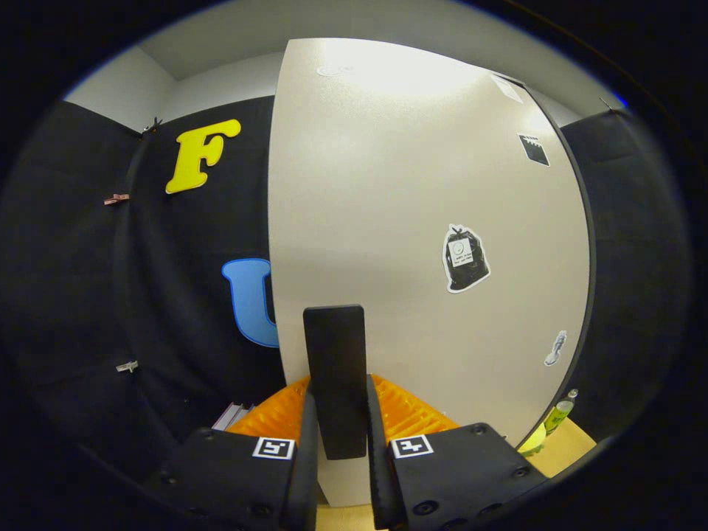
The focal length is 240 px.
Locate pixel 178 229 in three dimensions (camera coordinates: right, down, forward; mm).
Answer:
(-530, -132, 590)

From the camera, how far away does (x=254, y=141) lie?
1.961 feet

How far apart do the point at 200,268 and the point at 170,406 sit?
2.114 ft

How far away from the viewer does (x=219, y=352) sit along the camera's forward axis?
2.034 feet

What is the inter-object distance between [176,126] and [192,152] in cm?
21.5

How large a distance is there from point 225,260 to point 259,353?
0.332 meters

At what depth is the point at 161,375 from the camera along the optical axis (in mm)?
557

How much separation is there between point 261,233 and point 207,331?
15.06 inches

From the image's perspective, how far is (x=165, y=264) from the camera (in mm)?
586

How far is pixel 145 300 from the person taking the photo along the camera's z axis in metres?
0.564

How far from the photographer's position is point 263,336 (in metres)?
0.638

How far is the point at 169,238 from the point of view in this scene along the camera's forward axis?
0.585 meters

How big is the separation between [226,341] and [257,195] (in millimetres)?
504

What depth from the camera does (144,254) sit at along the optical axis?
1.851ft

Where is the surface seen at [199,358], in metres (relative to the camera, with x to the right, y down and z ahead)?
(-0.494, 0.337, 0.606)

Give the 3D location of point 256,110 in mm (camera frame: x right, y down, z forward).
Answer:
(-310, -588, 587)

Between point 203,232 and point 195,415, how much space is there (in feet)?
2.544

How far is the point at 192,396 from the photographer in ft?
1.943
